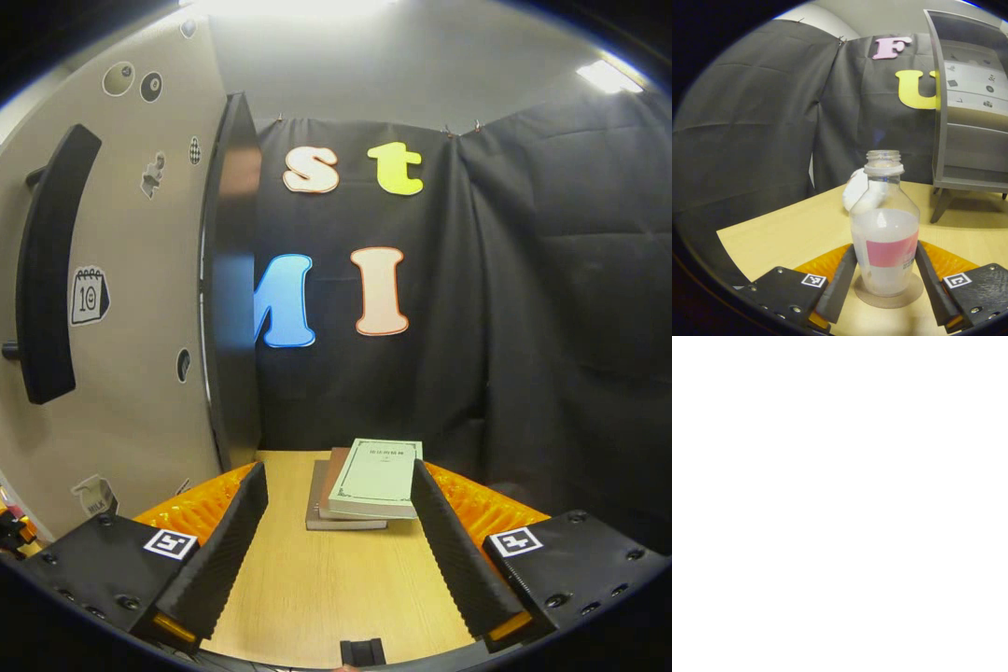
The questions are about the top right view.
Now find how far the small grey cabinet @ <985, 121> is from the spot at pixel <891, 82>. Report lengths in centimeters.

65.0

In terms of distance to the camera, which is greater: the spot at pixel <985, 153> or the wooden table @ <784, 233>?

spot at pixel <985, 153>

Can you measure the spot at pixel <786, 123> to the wooden table @ <784, 233> in centimeters?

72.0

depth of the small grey cabinet @ <985, 121>
Report lengths in centimeters.

27.2

Depth estimate for the spot at pixel <891, 82>, please. Report lengths in centimeters.

73.7

Compute the depth of the spot at pixel <817, 94> in camera coordinates. Report lengths in centimeters.

94.2

What's the camera's distance to the spot at pixel <857, 180> in centimeters?

45.1

